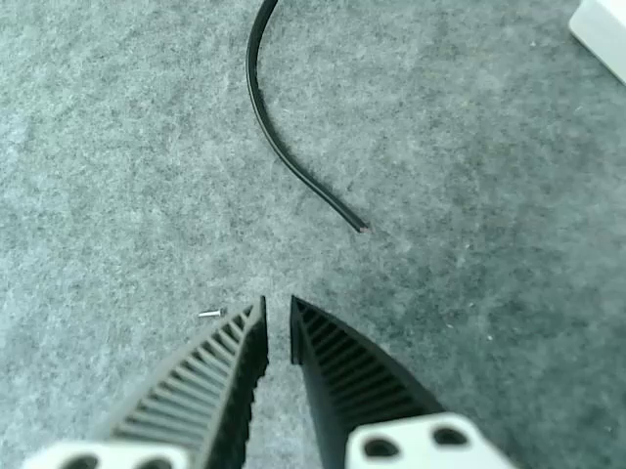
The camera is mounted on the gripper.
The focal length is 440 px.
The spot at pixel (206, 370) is 5.8 centimetres above the work surface.
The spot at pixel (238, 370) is 5.6 centimetres above the work surface.
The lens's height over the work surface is 14.8 centimetres.
